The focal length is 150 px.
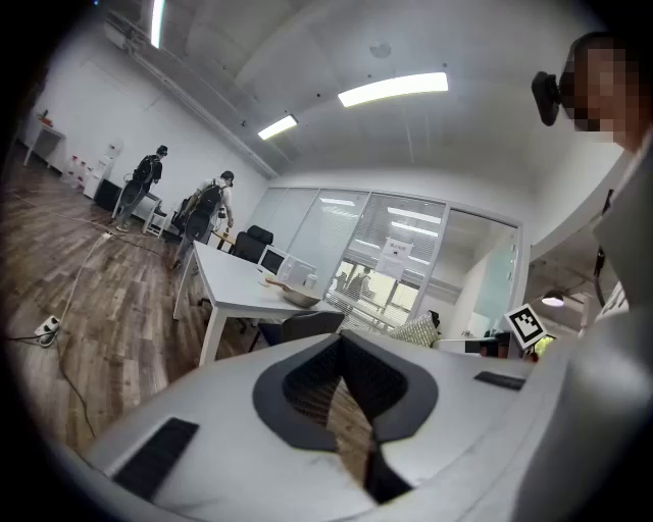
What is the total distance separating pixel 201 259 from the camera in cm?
77.6

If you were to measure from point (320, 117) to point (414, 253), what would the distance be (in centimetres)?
276.1

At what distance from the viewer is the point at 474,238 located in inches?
52.19

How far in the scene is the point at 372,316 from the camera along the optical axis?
5.238ft

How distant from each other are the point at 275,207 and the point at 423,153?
314.0cm

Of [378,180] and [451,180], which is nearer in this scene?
[451,180]

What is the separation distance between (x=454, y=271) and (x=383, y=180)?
158.5 centimetres

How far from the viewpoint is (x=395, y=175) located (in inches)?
80.03

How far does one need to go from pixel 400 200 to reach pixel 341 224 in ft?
2.922

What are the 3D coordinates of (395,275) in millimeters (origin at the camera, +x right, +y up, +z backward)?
(695, -211, -1621)

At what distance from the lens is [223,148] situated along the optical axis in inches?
113.66

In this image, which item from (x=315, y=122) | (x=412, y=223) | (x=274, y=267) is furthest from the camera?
(x=315, y=122)

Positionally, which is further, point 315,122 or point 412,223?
point 315,122

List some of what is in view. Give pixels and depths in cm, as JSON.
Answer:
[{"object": "pan", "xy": [299, 297], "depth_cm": 85.7}]

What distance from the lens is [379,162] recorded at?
2279 millimetres

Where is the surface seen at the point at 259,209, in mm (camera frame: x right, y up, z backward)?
(-1952, 1273, -3813)

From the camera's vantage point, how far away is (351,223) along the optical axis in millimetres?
2143

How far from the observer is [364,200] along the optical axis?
2169 mm
